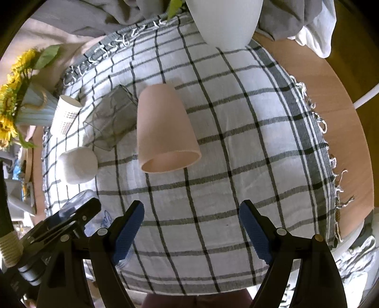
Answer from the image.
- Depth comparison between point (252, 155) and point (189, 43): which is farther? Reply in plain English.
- That's point (189, 43).
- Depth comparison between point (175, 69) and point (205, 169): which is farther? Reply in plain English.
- That's point (175, 69).
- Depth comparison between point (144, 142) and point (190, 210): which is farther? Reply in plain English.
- That's point (190, 210).
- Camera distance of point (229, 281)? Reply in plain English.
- Around 16.7 cm.
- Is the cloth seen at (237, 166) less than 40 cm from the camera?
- Yes.
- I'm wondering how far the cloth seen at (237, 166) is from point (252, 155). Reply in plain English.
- I get 2.7 cm.
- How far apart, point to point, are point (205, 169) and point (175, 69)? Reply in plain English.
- They're about 19.4 cm apart.
